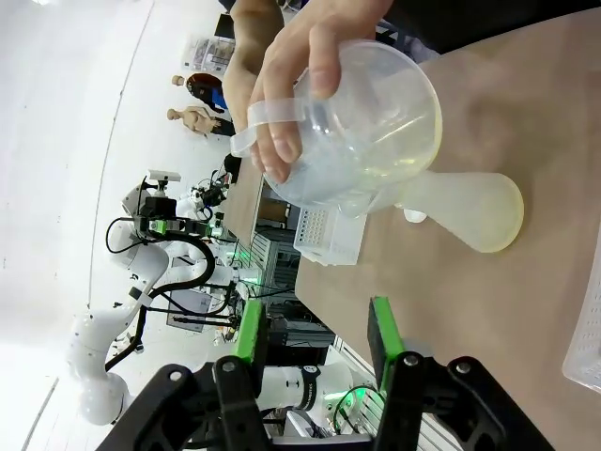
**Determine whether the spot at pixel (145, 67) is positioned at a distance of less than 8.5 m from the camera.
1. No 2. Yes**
2

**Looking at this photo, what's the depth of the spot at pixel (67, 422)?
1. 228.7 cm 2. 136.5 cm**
1

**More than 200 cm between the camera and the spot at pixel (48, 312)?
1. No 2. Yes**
2

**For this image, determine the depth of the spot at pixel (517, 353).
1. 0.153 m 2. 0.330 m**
2

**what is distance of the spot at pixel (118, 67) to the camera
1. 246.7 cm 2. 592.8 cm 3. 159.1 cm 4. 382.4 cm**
4

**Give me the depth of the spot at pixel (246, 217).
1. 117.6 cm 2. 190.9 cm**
2

